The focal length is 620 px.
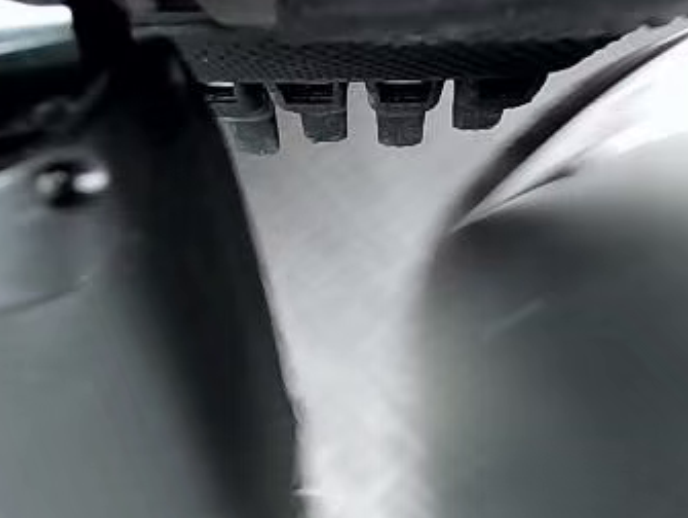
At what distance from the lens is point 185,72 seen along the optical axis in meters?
0.062

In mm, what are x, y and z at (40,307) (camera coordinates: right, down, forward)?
(-23, 4, 47)

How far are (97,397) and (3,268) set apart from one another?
0.012 meters

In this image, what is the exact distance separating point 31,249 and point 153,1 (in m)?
0.024

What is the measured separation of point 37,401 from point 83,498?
10 mm

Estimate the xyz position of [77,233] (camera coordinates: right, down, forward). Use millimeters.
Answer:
(-20, -2, 47)

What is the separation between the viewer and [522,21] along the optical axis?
55 mm

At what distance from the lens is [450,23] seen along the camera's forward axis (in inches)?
2.18

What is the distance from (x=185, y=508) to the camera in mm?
55

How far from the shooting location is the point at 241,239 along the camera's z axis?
6.4cm

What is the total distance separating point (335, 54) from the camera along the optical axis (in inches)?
2.87

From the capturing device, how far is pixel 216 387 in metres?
0.056

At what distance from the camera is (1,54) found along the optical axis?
0.170ft

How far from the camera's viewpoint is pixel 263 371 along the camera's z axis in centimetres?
6.5

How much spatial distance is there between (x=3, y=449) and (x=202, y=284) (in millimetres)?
21

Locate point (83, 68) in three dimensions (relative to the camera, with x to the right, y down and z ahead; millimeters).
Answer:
(-22, -16, 52)
